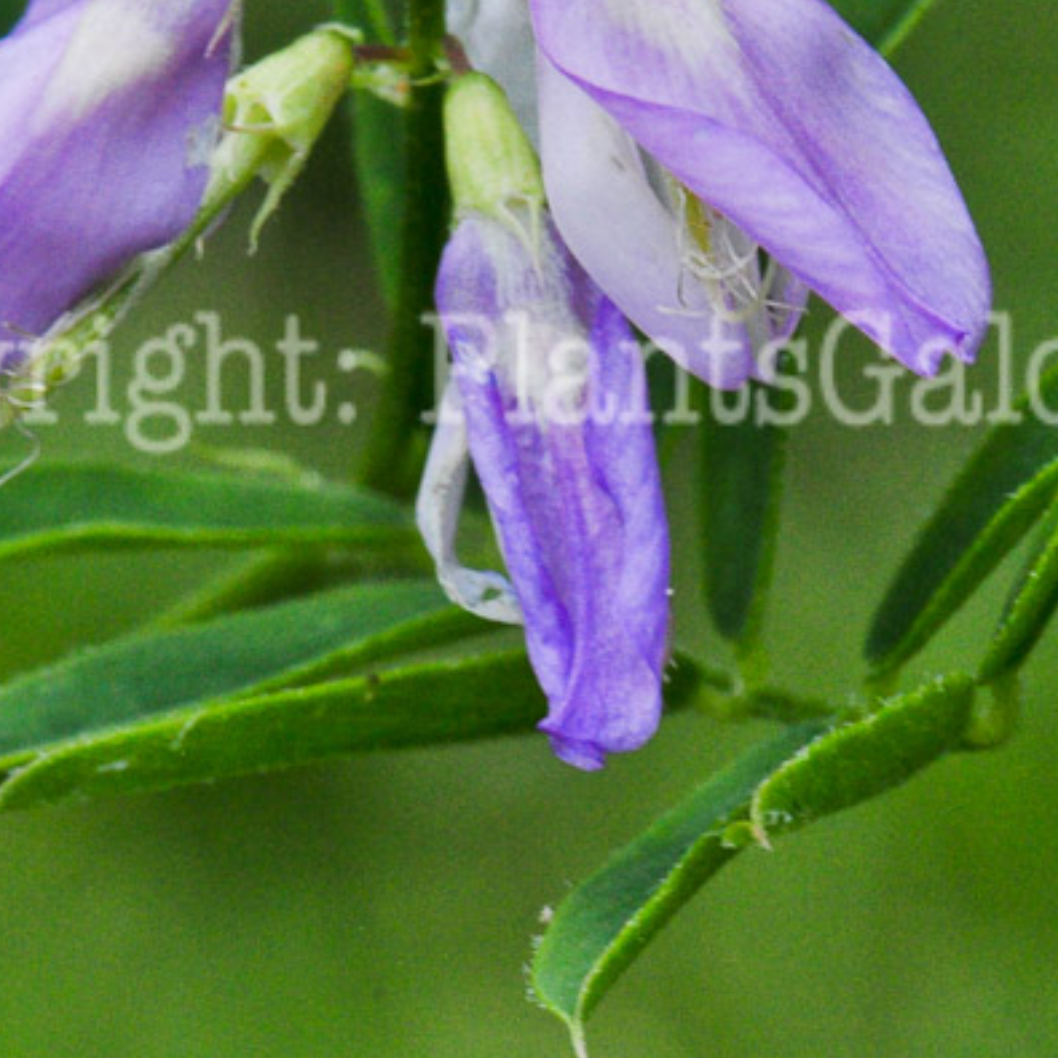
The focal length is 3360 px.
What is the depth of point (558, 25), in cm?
5.6
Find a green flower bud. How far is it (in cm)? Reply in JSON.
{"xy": [277, 119], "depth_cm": 5.9}
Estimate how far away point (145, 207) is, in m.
0.058
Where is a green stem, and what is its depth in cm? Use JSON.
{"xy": [421, 97], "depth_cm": 6.1}
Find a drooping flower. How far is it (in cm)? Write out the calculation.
Position in the image: (545, 445)
Edge pixels: (470, 76), (609, 751)
Size in the image = sqrt((609 - 470)^2 + (751 - 76)^2) = 689 px
Actual size: about 1.2 cm
Distance = focal length * actual size / size in the image = 3360 * 1.2 / 689 = 5.9 cm
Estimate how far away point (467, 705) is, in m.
0.063
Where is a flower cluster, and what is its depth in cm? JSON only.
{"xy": [553, 178], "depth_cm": 5.7}
